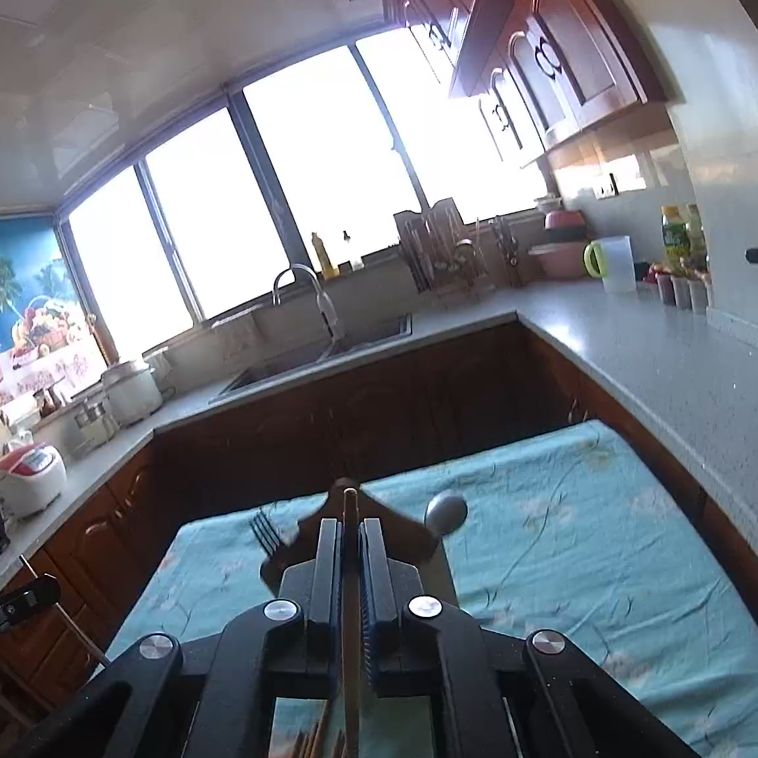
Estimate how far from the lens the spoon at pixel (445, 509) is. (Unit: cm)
Estimated at 28.4 cm.
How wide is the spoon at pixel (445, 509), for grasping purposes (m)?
Around 0.034 m, I'd say.
